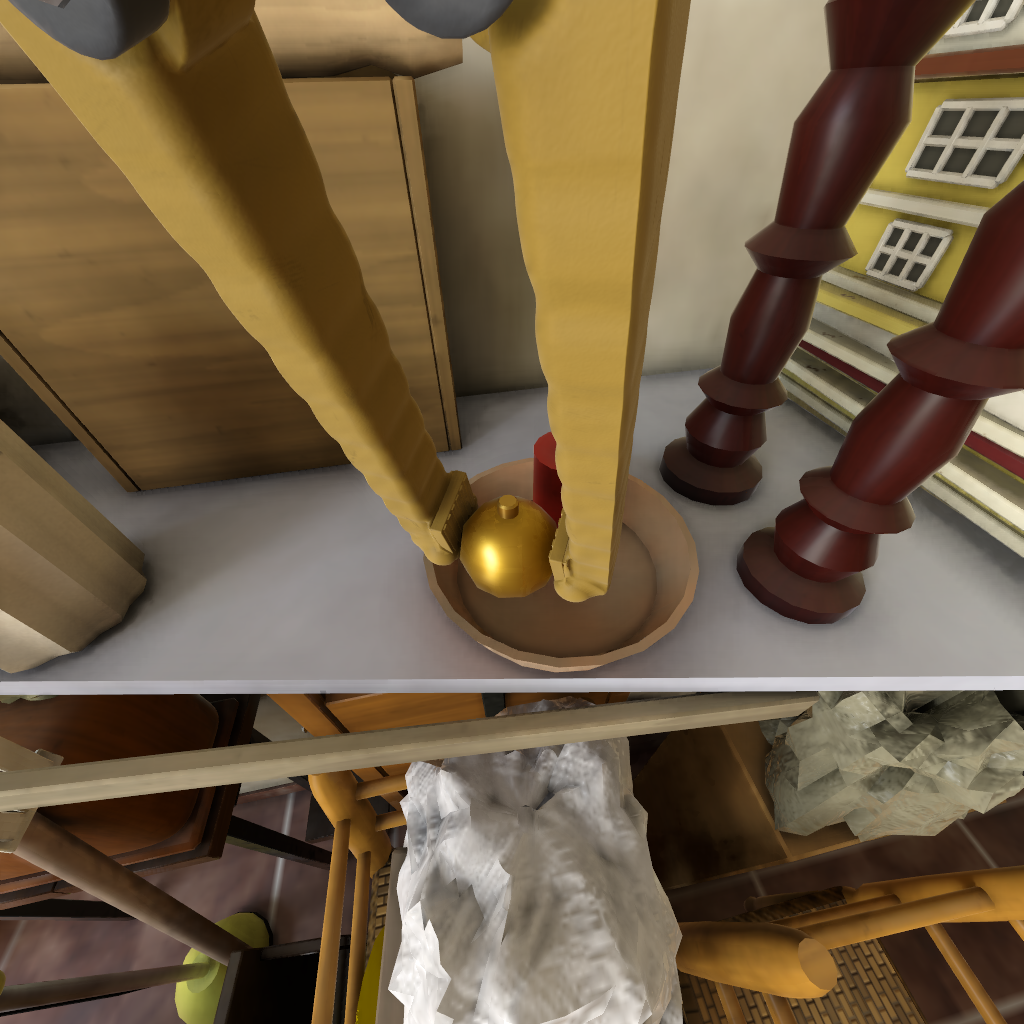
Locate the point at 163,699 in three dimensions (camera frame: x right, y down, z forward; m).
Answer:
(-0.517, 0.278, 0.605)

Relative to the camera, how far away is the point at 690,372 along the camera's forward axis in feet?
1.650

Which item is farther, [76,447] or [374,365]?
[76,447]

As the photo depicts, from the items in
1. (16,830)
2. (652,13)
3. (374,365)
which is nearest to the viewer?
(652,13)

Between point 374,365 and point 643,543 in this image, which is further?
point 643,543

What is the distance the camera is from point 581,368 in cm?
7.2

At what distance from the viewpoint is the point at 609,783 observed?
1.048ft

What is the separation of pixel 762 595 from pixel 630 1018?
0.820 ft

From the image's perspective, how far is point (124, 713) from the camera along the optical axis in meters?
0.538

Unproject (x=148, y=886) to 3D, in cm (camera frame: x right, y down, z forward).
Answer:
(-49.8, 51.4, 55.9)

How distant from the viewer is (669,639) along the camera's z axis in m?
0.253

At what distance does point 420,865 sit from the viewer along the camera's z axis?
31.0cm

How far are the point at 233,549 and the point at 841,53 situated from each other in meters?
0.453

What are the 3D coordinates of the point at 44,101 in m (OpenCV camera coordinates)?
(-0.235, -0.206, 0.205)

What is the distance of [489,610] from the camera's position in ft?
0.869

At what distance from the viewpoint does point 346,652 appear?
0.826 ft

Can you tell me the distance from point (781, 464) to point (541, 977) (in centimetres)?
41.0

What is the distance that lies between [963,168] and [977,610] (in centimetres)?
31.1

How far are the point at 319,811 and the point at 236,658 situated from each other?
3.040ft

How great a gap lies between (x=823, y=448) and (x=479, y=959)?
0.478 meters

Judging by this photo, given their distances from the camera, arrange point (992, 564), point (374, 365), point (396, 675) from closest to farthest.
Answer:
point (374, 365) < point (396, 675) < point (992, 564)

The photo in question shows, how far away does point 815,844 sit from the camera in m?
0.475

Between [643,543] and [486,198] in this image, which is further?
[486,198]
